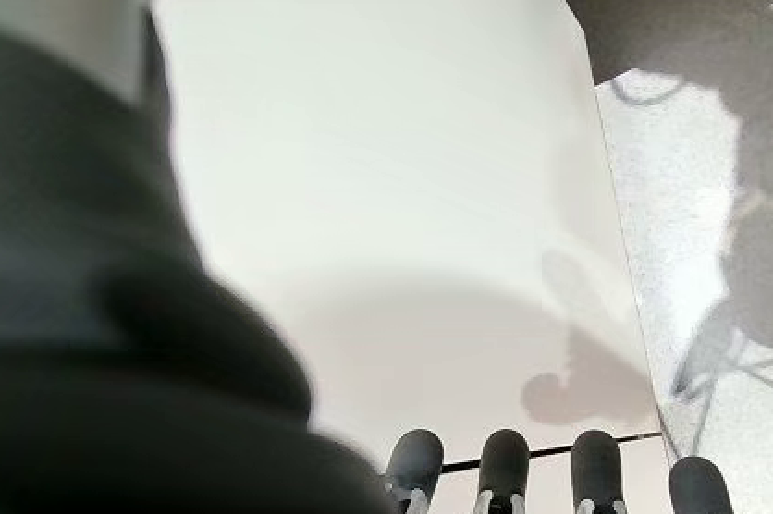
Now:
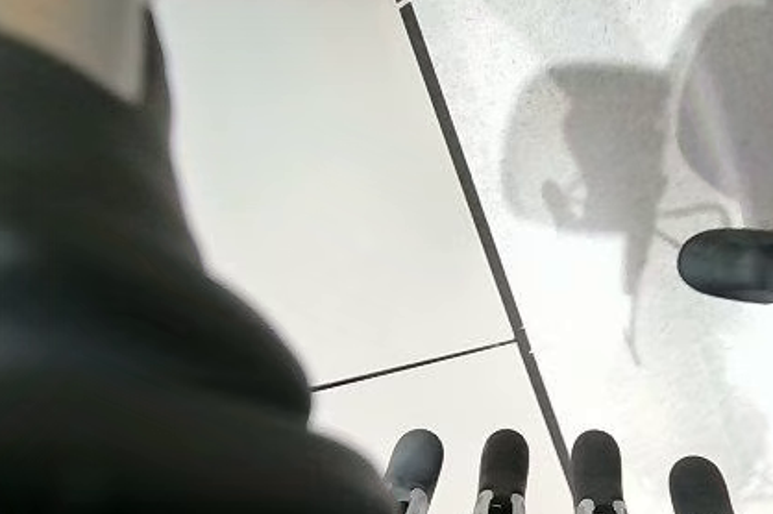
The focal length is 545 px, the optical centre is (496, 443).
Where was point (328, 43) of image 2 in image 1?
[543, 121]
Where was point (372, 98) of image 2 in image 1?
[571, 177]
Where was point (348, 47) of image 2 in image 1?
[558, 128]
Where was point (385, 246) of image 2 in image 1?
[564, 311]
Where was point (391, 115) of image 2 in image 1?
[583, 194]
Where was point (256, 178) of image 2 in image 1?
[468, 222]
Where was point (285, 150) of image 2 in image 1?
[496, 204]
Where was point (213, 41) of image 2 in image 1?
[455, 96]
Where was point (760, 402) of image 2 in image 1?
out of view
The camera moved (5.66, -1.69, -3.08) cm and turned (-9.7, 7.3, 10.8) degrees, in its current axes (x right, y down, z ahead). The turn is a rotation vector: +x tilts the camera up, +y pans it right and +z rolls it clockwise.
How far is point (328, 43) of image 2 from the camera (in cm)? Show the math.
Same point in image 1: (543, 121)
Lens distortion: small
Without the rotation = (543, 121) rotated by (9.7, -7.3, -10.8) degrees = (396, -17)
Parallax in x = 396 - 328 = 68 px
Pixels from centre = 396 - 496 = -100 px
Depth = (focal length · move right - pixels from centre · move ahead) / parallax = (545 · 5.66 - (-100) · (-3.08)) / 68 = (3084.7 - 308) / 68 = 2776.7 / 68 = 40.8 cm
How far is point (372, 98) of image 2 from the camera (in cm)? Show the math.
Same point in image 1: (571, 177)
Lens distortion: small
Without the rotation = (571, 177) rotated by (9.7, -7.3, -10.8) degrees = (440, 49)
Parallax in x = 440 - 372 = 68 px
Pixels from centre = 440 - 496 = -56 px
Depth = (focal length · move right - pixels from centre · move ahead) / parallax = (545 · 5.66 - (-56) · (-3.08)) / 68 = (3084.7 - 172.48) / 68 = 2912.22 / 68 = 42.8 cm
